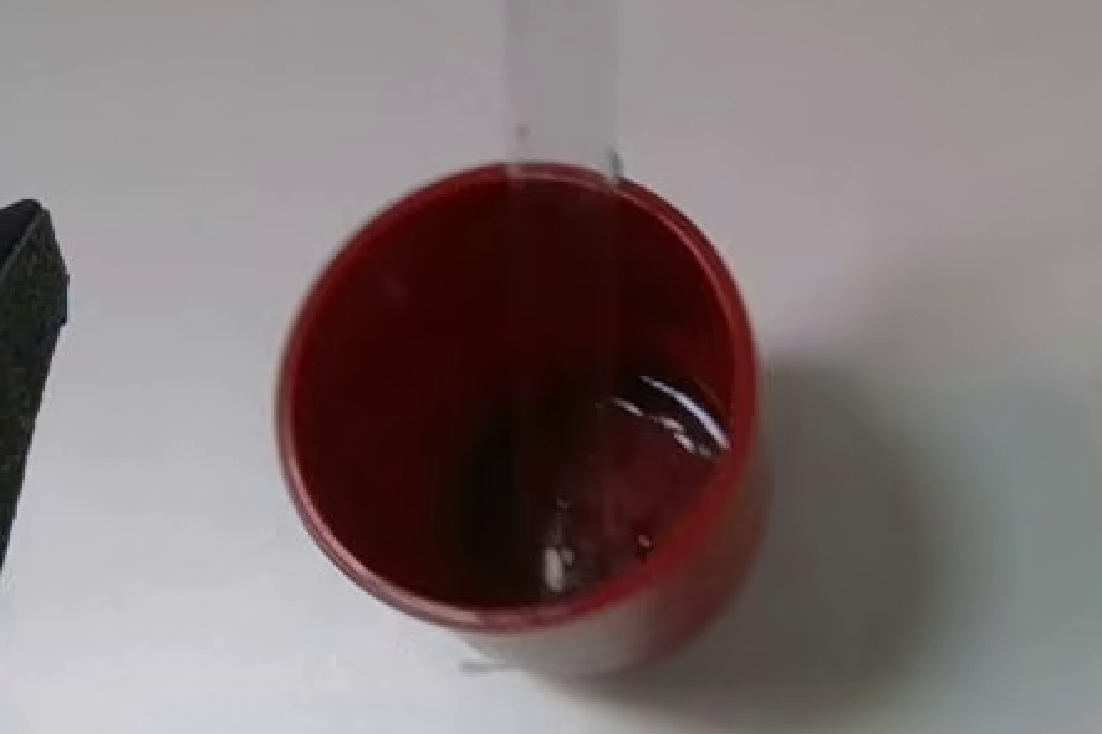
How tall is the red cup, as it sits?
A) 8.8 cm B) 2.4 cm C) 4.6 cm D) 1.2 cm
A
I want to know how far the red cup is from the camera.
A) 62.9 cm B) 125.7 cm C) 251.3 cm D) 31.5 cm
D
